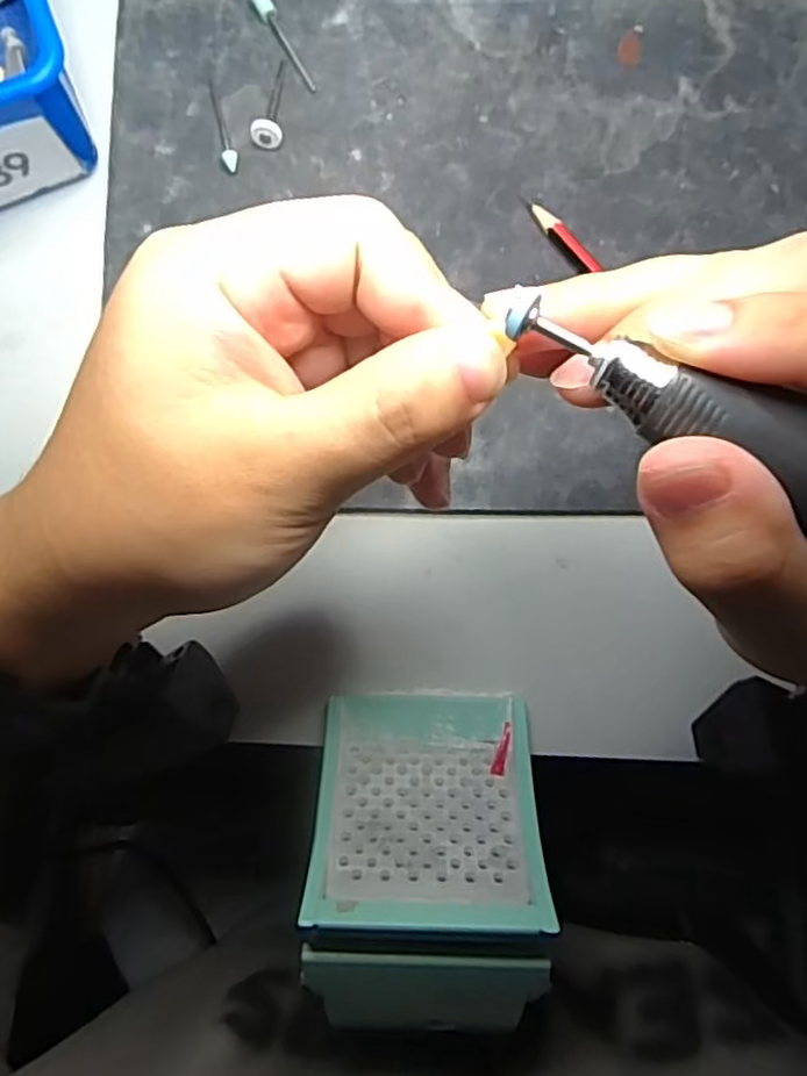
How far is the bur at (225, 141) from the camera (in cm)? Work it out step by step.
Endpoints: (213, 82), (228, 174)
True size ≈ 3.9 cm
Size in pixels = √((228 - 213)² + (174 - 82)²) = 93 px
Focal length ≈ 730 px
Distance = focal length × true size / size in pixels = 730 × 3.9 / 93 = 30.6 cm
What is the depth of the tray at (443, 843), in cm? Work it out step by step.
Endpoints: (431, 694), (433, 1031)
True size ≈ 11.2 cm
Size in pixels = √((433 - 431)² + (1031 - 694)²) = 337 px
Distance = focal length × true size / size in pixels = 730 × 11.2 / 337 = 24.3 cm
